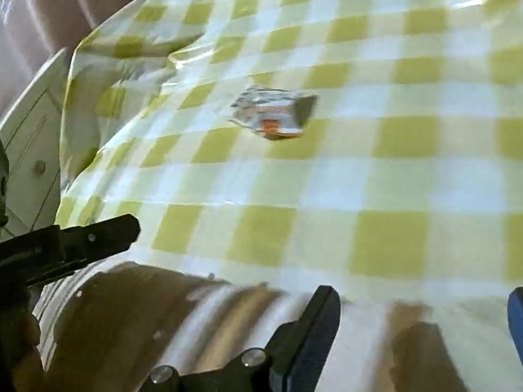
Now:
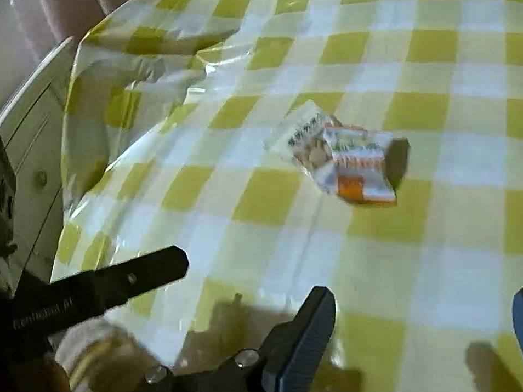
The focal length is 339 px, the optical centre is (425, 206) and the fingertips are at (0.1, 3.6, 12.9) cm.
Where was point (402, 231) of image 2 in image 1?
[302, 152]
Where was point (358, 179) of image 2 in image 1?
[274, 121]
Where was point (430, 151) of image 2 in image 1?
[334, 100]
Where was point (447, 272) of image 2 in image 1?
[331, 174]
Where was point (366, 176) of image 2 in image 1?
[280, 119]
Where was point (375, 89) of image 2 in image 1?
[302, 65]
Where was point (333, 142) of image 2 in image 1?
[258, 99]
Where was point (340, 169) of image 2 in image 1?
[262, 115]
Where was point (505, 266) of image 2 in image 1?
[375, 167]
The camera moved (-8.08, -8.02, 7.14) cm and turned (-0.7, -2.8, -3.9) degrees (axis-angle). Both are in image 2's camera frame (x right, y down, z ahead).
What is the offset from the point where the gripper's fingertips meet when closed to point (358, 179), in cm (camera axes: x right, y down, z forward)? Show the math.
Match in image 1: (274, 121)
Lens distortion: too large to triangulate
Estimated depth ≈ 24.9 cm
Right of the camera = (x − centre x) × depth / focal length = (358 − 425) × 24.9 / 339 = -4.9 cm
Down from the camera = (y − centre y) × depth / focal length = (179 − 206) × 24.9 / 339 = -2.0 cm
Offset = (right, down, depth) − fingertips = (-4.9, -2.0, 24.9) − (0.1, 3.6, 12.9) = (-5.0, -5.6, 12.0) cm
Between the fingers? no
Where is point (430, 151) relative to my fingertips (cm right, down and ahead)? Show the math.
Match in image 1: (334, 100)
Lens distortion: too large to triangulate
Estimated depth ≈ 28.0 cm
Right of the camera = (x − centre x) × depth / focal length = (430 − 425) × 28.0 / 339 = 0.4 cm
Down from the camera = (y − centre y) × depth / focal length = (151 − 206) × 28.0 / 339 = -4.5 cm
Offset = (right, down, depth) − fingertips = (0.4, -4.5, 28.0) − (0.1, 3.6, 12.9) = (0.3, -8.1, 15.1) cm
Between the fingers? no
